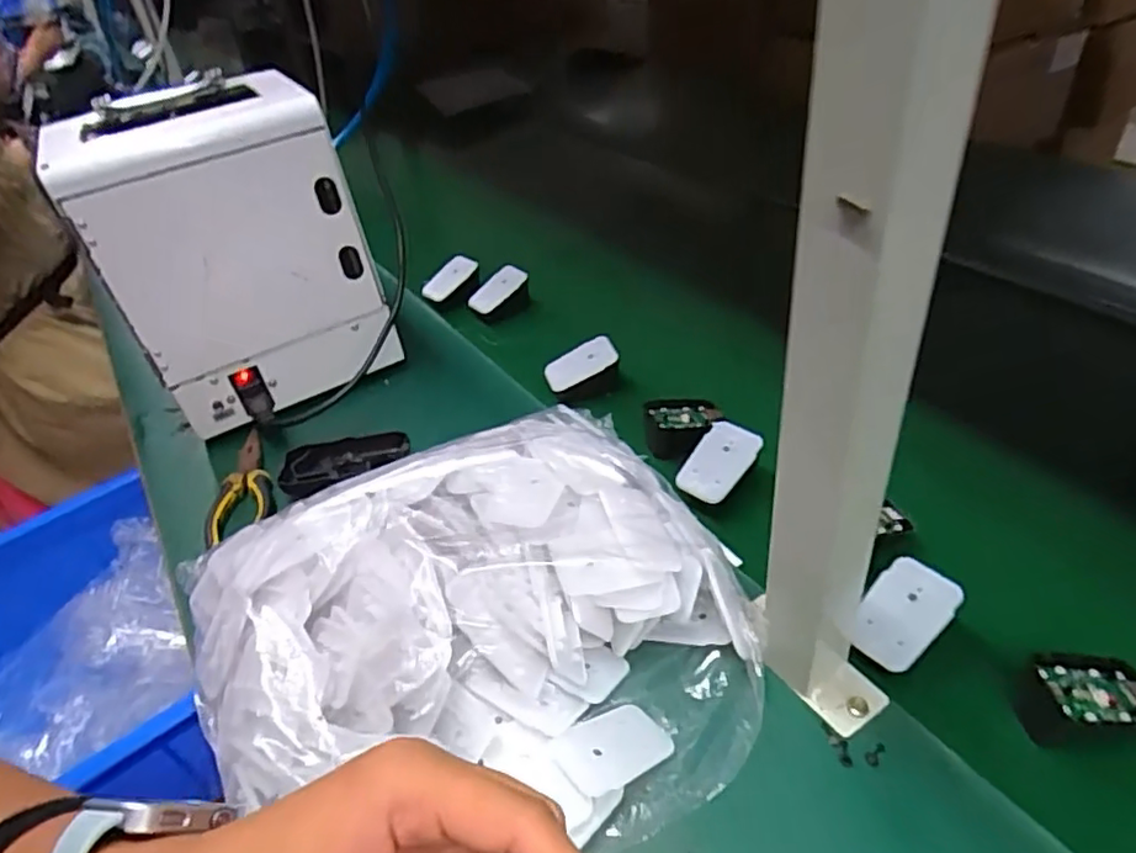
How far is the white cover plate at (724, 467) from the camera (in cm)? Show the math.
Edge pixels: (744, 428), (695, 498)
Real span ≈ 6.7 cm
Apparent span = √((744 - 695)² + (498 - 428)²) = 85 px
Focal length ≈ 720 px
Distance from the camera = focal length × real span / apparent span = 720 × 6.7 / 85 = 56.8 cm
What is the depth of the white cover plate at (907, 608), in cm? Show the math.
Edge pixels: (936, 571), (871, 660)
Real span ≈ 6.7 cm
Apparent span = √((936 - 871)² + (660 - 571)²) = 110 px
Distance from the camera = focal length × real span / apparent span = 720 × 6.7 / 110 = 43.9 cm
